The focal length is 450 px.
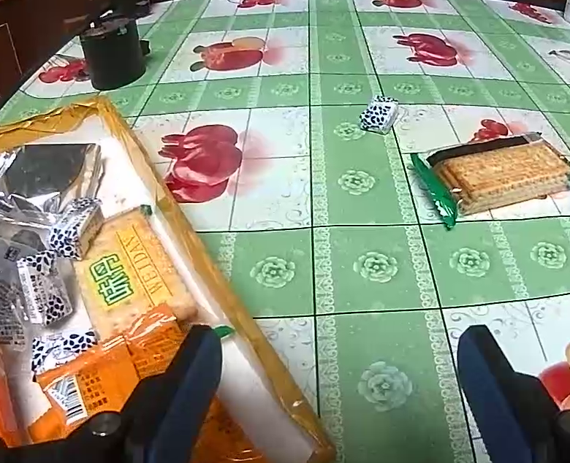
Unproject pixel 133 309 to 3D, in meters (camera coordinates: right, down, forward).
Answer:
(-0.068, 0.034, 0.190)

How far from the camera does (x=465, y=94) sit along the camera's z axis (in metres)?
0.358

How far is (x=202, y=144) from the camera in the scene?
31.7 centimetres

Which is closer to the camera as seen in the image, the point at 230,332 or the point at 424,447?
the point at 424,447

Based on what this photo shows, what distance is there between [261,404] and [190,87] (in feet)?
0.988

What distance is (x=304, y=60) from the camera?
41.1cm

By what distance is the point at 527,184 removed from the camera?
0.246 meters

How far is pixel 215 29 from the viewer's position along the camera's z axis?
0.495 meters

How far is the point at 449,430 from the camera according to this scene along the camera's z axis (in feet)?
0.537

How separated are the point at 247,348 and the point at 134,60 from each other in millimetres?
334

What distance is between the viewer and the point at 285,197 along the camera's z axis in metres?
0.272

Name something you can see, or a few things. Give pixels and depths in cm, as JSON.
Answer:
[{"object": "green-wrapped cracker pack", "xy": [498, 174], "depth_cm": 24.8}, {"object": "small black-and-white sweet", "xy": [378, 113], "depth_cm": 31.3}]

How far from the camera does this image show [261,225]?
0.257 metres

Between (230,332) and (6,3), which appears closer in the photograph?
(230,332)

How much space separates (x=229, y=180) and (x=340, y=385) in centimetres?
15.5

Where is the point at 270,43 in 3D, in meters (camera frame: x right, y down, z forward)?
(-0.019, -0.201, 0.453)

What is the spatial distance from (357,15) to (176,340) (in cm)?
48.3

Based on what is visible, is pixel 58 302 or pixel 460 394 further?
pixel 58 302
